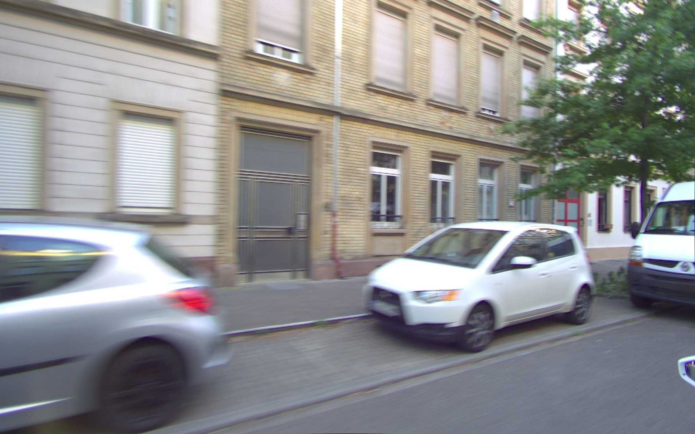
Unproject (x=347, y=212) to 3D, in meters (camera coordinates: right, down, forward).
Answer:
(-0.06, -0.17, 8.96)

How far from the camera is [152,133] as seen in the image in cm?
693

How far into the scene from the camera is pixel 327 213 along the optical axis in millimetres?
8586

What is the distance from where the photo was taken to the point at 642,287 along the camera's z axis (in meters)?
6.20

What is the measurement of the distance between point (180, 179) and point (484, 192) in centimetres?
972

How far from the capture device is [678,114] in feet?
29.7

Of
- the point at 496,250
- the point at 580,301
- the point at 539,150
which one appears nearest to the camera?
the point at 496,250

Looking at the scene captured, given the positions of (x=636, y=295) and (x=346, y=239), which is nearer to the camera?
(x=636, y=295)

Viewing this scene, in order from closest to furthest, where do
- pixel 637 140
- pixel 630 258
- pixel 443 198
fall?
pixel 630 258, pixel 637 140, pixel 443 198

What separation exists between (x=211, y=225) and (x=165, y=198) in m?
1.00

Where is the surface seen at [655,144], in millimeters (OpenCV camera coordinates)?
(6639, -1560, 7744)

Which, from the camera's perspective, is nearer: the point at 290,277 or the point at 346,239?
the point at 290,277

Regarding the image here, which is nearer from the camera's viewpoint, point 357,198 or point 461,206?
point 357,198

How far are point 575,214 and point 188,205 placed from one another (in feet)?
48.5

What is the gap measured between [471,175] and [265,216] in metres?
6.71

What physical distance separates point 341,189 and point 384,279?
4.56 metres

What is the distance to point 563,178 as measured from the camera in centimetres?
792

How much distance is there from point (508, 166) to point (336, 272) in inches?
292

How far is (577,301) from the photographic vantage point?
5.66m

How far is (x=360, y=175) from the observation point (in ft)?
30.1

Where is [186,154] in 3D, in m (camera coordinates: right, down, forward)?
(-3.26, -1.25, 7.10)

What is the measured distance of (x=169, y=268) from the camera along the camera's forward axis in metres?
2.81

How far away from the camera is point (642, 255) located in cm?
638
